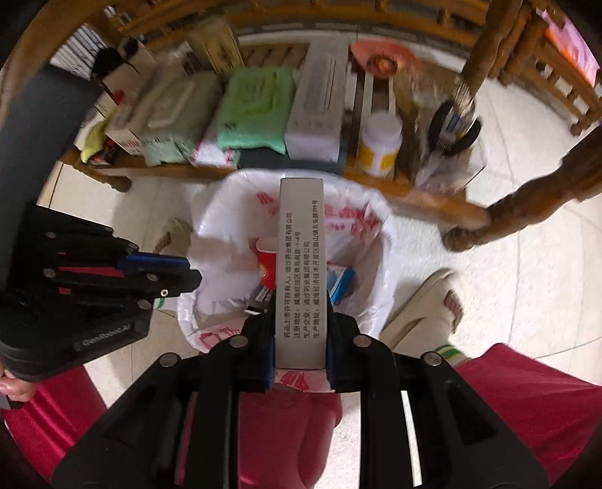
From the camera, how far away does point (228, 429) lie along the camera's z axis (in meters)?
0.040

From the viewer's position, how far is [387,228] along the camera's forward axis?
0.227 m

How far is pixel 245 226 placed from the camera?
13.04 inches

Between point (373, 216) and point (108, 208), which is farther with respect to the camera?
point (108, 208)

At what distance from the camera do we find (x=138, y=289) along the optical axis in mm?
95

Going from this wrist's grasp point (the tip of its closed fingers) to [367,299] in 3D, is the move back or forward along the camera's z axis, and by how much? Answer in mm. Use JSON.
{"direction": "forward", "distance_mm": 102}

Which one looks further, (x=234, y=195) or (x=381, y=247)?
(x=234, y=195)

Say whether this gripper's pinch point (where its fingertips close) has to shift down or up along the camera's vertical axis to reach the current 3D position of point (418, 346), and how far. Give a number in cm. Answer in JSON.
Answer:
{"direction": "down", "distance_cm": 13.0}

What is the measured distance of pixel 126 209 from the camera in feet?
1.847

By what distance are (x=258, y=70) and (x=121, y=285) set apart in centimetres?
35.6

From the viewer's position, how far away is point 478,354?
37.9 centimetres

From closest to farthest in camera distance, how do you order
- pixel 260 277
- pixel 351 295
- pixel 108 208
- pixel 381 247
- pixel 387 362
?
1. pixel 387 362
2. pixel 381 247
3. pixel 351 295
4. pixel 260 277
5. pixel 108 208

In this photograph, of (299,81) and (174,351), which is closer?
(299,81)

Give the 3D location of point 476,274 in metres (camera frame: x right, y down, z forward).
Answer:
(0.398, 0.075, 0.410)

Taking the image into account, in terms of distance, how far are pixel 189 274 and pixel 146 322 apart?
0.207ft

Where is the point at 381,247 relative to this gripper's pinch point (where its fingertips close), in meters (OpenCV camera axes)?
(0.083, -0.031, 0.105)

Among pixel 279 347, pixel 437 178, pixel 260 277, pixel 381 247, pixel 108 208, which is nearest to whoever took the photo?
pixel 279 347

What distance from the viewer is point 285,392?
304 millimetres

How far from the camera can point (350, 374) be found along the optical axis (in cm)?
6.5

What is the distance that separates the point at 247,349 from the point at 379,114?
255mm

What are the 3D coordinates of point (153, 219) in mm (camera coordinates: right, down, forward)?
(-403, -60, 536)

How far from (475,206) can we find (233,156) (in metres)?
0.368

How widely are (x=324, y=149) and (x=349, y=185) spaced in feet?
0.199

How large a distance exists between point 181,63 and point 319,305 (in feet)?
1.628

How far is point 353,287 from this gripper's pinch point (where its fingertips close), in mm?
204

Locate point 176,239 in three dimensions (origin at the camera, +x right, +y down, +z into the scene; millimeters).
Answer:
(-267, -5, 443)

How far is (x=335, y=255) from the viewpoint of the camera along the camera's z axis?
0.416 meters
